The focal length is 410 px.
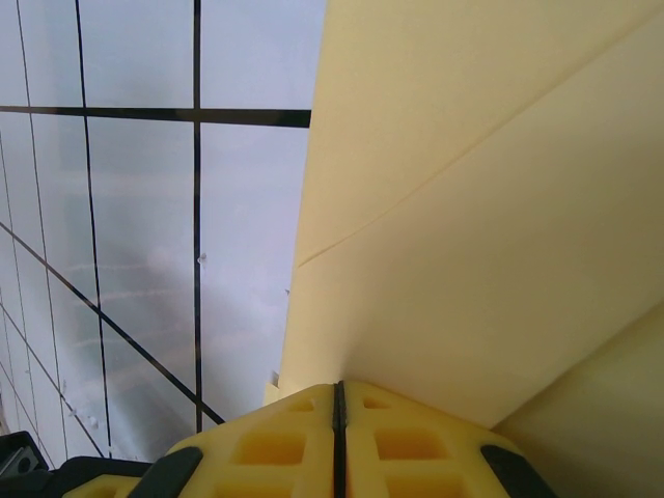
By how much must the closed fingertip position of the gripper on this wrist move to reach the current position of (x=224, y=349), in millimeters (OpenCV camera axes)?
(-36, -4, 38)

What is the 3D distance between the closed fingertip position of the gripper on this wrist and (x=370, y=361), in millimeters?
14

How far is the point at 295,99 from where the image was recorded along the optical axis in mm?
94

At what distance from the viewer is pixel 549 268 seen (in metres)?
0.061

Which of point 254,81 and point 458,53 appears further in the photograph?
point 254,81

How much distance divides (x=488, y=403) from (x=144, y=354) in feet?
0.506

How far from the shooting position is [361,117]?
0.260ft

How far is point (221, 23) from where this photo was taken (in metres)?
0.108

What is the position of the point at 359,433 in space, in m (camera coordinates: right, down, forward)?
(0.005, 0.029, 0.067)

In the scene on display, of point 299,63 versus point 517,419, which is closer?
point 517,419

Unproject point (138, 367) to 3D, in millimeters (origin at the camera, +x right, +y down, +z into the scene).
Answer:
(-88, 52, 186)

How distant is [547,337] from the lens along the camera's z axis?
0.063 m

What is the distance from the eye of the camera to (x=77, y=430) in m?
0.284

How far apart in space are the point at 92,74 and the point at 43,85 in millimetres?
79

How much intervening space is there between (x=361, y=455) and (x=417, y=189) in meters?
0.045

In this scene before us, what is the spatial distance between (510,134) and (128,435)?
22.8cm

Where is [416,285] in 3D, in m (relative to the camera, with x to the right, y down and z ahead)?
(0.016, 0.006, 0.076)

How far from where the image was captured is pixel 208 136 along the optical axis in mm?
120

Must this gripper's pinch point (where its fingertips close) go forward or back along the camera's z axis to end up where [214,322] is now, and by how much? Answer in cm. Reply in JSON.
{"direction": "forward", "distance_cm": 4.0}

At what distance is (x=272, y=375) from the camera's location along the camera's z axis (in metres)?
0.115

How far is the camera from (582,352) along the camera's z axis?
0.060m

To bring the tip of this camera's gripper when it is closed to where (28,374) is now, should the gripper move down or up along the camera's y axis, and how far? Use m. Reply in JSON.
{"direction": "down", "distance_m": 0.079}

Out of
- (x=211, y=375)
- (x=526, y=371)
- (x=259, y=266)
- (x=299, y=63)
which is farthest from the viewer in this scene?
(x=211, y=375)

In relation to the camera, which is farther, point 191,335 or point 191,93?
point 191,335

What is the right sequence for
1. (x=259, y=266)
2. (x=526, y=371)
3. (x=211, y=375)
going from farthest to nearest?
(x=211, y=375), (x=259, y=266), (x=526, y=371)

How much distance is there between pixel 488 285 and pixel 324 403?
0.122 ft

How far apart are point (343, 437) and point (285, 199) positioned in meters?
0.056
